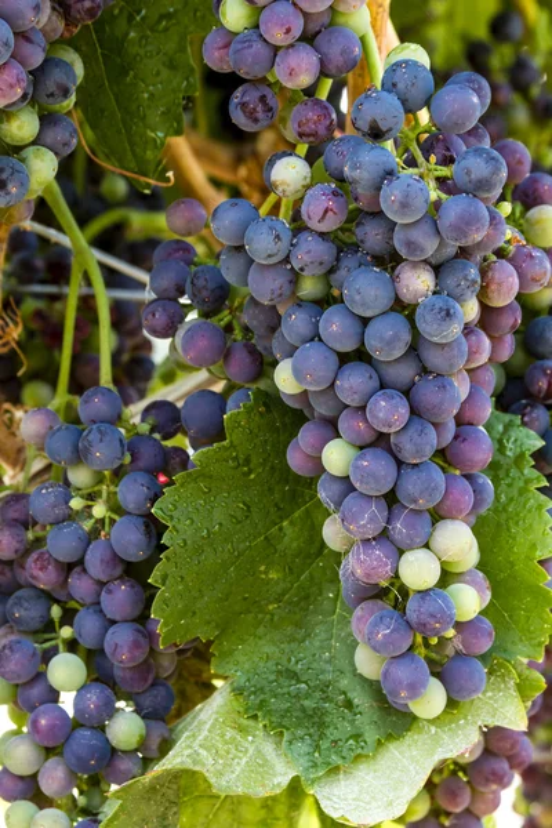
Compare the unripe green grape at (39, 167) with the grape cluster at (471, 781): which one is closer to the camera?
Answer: the unripe green grape
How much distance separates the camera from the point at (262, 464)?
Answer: roughly 47.2cm
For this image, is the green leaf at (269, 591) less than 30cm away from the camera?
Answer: no
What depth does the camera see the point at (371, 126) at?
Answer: roughly 41.4cm
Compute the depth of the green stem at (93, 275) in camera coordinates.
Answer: roughly 52.2cm
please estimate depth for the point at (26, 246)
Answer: roughly 62.4cm
